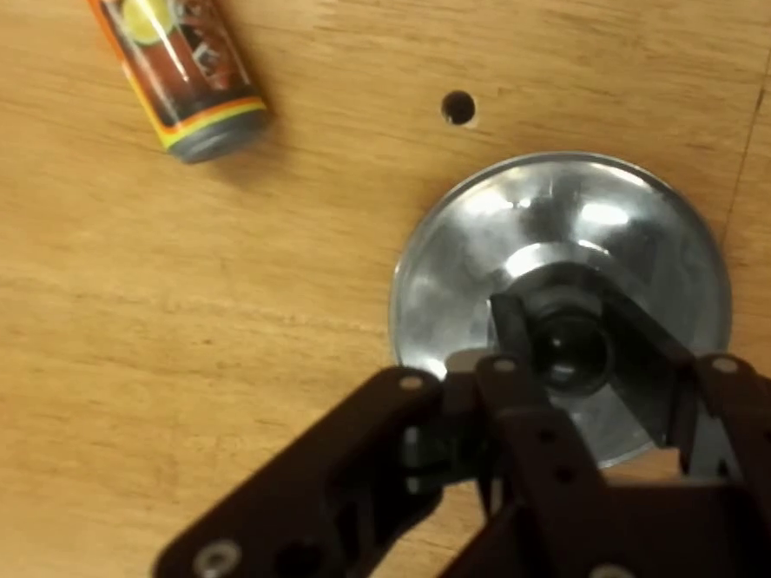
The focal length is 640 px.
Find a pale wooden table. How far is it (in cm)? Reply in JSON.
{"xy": [120, 344], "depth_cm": 21.0}
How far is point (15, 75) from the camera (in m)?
0.19
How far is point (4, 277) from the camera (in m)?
0.21
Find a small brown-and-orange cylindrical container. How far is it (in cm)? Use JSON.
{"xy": [175, 57], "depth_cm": 15.9}
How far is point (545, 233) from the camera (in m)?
0.17
